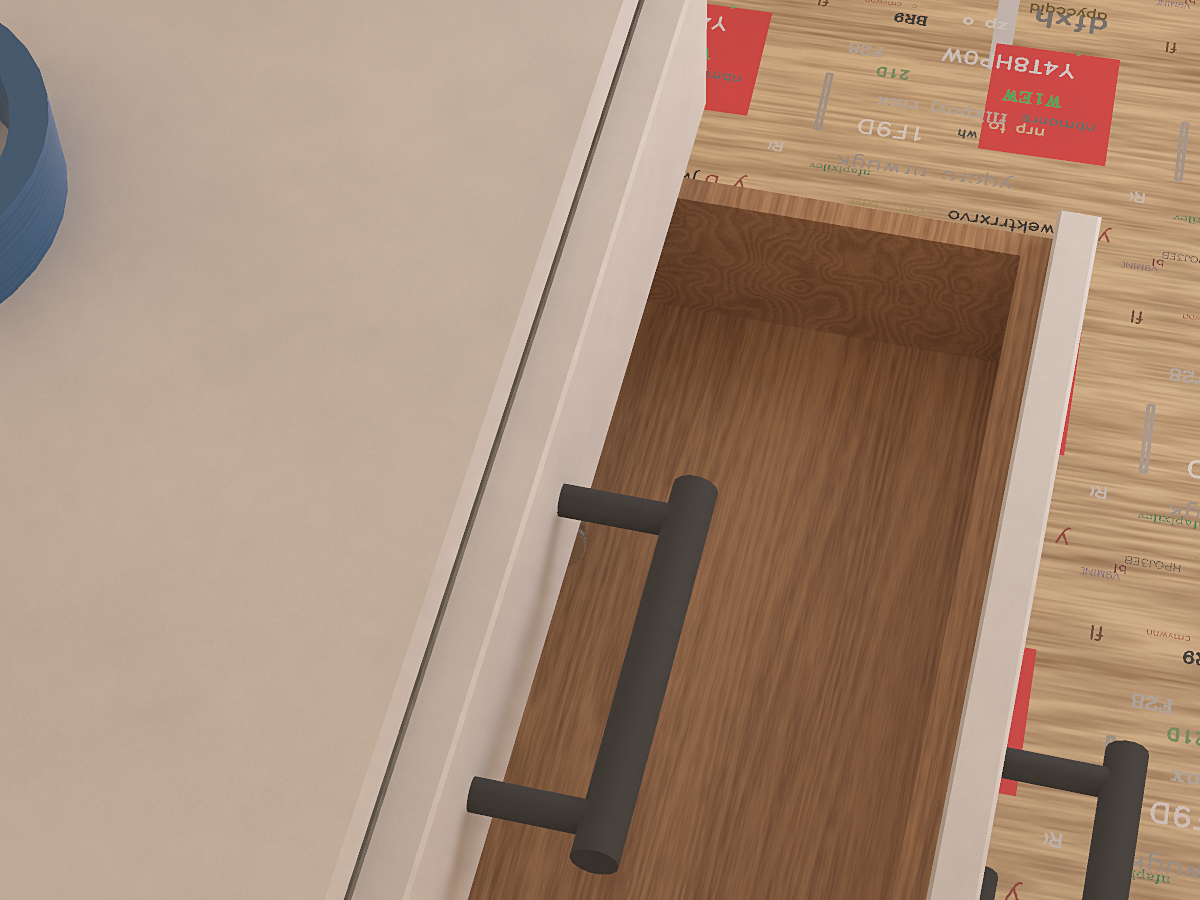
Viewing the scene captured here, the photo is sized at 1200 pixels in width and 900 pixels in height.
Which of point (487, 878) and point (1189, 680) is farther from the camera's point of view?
point (1189, 680)

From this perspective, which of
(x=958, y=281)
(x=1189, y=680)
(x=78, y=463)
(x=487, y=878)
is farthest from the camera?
(x=1189, y=680)

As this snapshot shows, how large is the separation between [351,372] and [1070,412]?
0.562 meters

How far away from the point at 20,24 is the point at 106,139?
0.151 ft

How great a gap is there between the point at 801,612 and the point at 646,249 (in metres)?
0.117

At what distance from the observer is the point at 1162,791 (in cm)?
100.9

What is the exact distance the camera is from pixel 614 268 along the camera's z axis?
0.658 meters

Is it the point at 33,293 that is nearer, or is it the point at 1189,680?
the point at 33,293

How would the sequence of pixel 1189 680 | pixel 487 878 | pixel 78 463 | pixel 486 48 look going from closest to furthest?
1. pixel 78 463
2. pixel 486 48
3. pixel 487 878
4. pixel 1189 680

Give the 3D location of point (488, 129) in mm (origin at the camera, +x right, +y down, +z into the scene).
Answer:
(-26, -76, 648)

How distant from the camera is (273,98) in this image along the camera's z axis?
65.6cm

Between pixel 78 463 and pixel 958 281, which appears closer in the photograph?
pixel 78 463

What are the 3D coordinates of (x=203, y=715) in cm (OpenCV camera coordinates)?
(-8.0, 5.4, 55.6)

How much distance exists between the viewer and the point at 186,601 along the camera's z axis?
1.877 ft

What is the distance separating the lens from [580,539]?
733mm

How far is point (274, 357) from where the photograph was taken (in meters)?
0.609

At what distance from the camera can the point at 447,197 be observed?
2.086 feet

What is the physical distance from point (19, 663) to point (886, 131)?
709 millimetres

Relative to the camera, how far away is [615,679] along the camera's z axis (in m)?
0.742

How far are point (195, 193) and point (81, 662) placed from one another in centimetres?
12.8

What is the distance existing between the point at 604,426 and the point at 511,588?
0.313 feet

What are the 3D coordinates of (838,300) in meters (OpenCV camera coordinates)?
(0.069, -0.043, 0.797)

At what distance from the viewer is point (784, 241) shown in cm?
78.1
